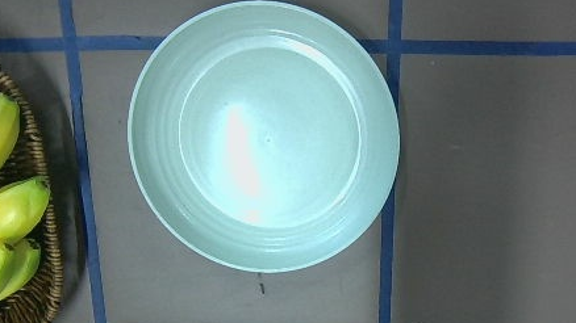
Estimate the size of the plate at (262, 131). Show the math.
Actual size ≈ 19.8 cm
Opposite edges: (128, 136), (399, 136)
Apparent size = 399 − 128 = 271 px
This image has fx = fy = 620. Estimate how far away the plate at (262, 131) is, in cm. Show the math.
Distance = focal length × actual size / apparent size = 620 × 19.8 / 271 = 45.3 cm
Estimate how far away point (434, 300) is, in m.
0.514
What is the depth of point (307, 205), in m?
0.483
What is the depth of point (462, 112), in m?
0.468
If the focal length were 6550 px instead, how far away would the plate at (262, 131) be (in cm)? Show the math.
Distance = focal length × actual size / apparent size = 6550 × 19.8 / 271 = 478.6 cm
